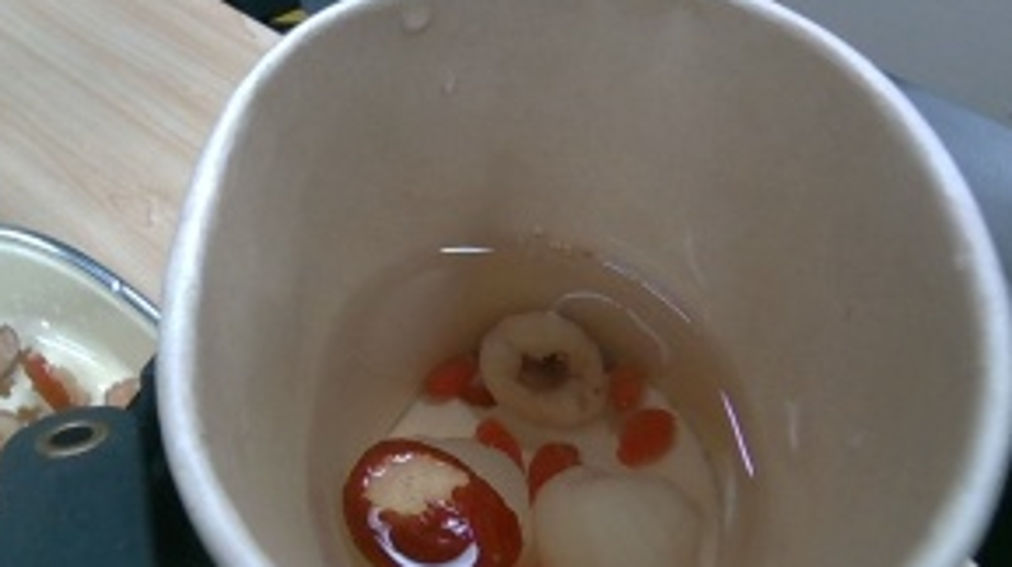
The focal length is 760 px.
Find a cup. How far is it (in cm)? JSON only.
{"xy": [572, 274], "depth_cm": 14.3}
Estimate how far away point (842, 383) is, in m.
0.090
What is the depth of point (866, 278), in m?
0.086
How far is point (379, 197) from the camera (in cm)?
11.3
